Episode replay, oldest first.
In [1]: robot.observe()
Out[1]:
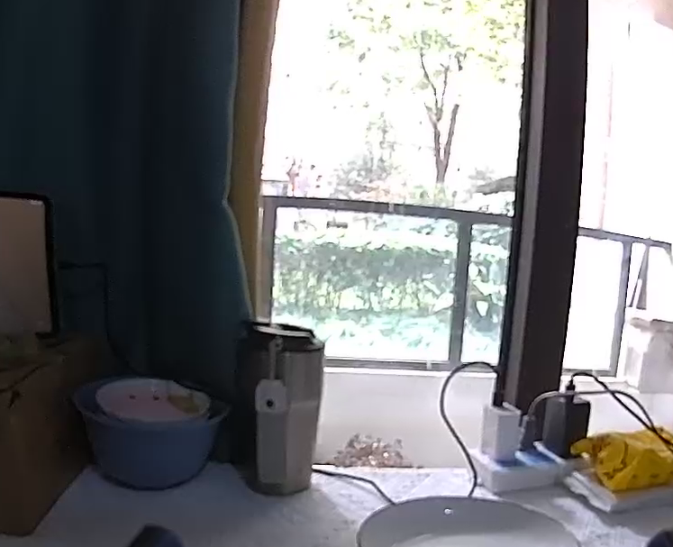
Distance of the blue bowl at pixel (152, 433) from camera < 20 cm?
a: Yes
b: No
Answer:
b
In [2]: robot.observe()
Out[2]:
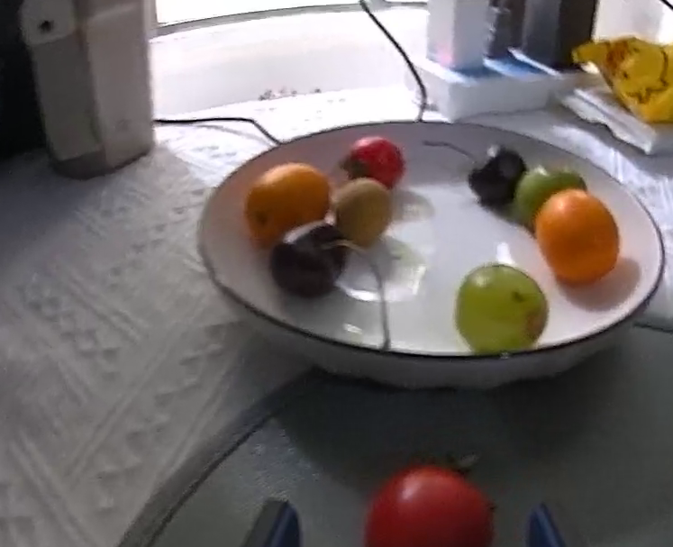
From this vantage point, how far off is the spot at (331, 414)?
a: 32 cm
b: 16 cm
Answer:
b
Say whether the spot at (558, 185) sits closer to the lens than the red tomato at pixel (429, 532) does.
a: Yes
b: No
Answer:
b
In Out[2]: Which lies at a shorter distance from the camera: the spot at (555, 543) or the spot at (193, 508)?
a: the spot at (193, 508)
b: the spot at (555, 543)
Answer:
b
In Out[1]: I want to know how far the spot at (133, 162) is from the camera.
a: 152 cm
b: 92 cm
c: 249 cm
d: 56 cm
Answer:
d
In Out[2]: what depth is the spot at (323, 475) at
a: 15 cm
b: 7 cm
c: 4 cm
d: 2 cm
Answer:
a
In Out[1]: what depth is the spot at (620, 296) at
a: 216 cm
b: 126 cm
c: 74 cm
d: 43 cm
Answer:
a
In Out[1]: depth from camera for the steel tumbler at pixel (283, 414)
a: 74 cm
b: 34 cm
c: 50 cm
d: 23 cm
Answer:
c
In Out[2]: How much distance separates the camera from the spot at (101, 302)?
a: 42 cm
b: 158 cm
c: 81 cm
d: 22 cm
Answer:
d
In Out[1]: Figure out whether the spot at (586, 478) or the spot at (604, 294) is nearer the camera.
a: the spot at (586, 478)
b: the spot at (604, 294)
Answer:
a
